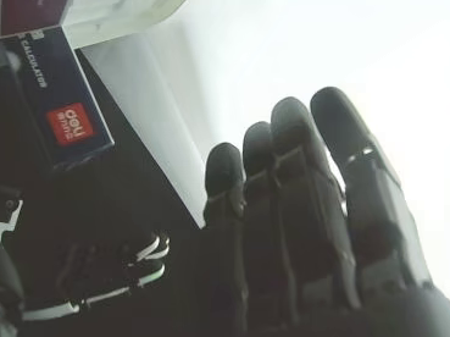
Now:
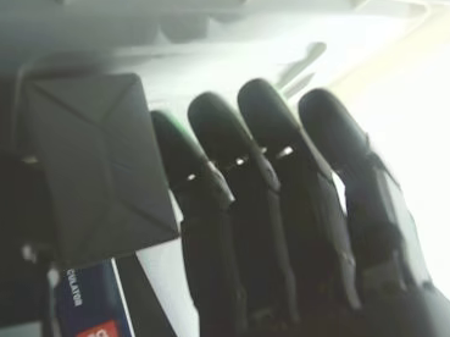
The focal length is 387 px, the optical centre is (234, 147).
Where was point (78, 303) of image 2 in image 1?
[43, 85]
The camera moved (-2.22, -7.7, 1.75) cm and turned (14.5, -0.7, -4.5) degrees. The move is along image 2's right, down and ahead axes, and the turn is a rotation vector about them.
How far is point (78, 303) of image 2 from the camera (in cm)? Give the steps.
Match in image 1: (43, 85)
Lens distortion: small
With the camera's turn undone = (43, 85) rotated by (-14.5, 0.7, 4.5) degrees = (53, 169)
Disparity in y = 169 - 303 = -134 px
Pixels from centre = 169 - 147 = 22 px
Depth = (focal length * move down - pixels from centre * move ahead) / disparity = (387 * (-7.7) - 22 * 1.75) / (-134) = (-2979.9 - 38.5) / (-134) = -3018.4 / (-134) = 22.5 cm
